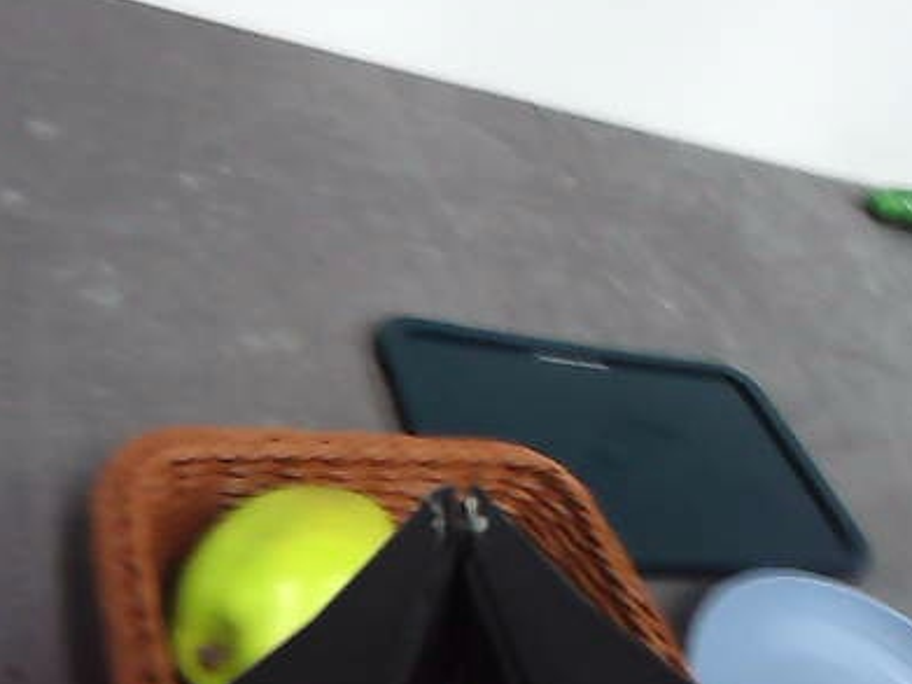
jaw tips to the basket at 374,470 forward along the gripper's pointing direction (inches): 9.3
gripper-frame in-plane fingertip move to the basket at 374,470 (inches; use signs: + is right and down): [-1.2, 4.9]
